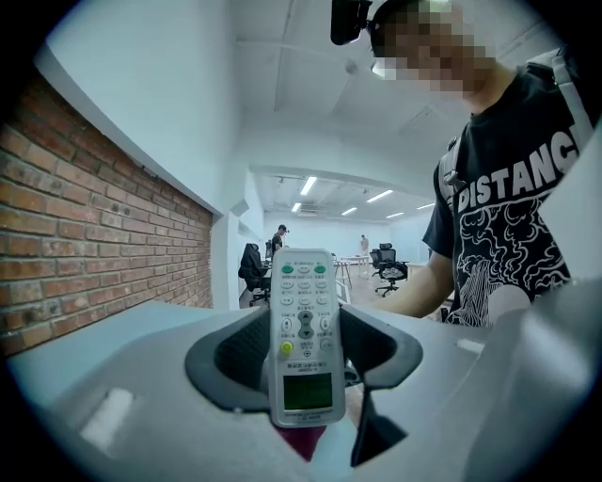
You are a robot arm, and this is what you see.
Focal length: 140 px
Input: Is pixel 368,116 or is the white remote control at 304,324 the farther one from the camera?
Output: pixel 368,116
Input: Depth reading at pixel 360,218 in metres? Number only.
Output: 4.41
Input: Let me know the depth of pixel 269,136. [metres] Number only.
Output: 1.72
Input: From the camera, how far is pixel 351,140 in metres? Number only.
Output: 1.94
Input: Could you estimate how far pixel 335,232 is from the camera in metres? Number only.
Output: 4.31
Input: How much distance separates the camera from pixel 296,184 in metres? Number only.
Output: 3.50
